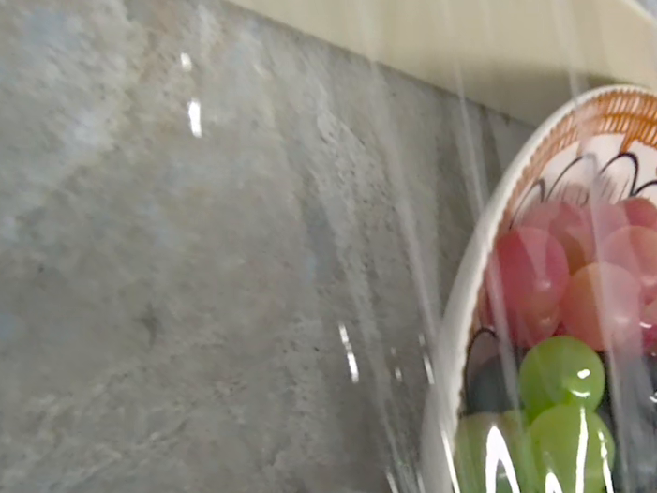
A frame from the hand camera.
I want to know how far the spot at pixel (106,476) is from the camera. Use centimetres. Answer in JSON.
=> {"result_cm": 11.1}
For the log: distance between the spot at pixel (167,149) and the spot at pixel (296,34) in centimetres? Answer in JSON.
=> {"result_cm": 4.0}
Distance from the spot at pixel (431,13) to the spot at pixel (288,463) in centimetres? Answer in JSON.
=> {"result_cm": 9.8}
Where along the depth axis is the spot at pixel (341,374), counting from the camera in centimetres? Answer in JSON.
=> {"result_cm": 13.9}
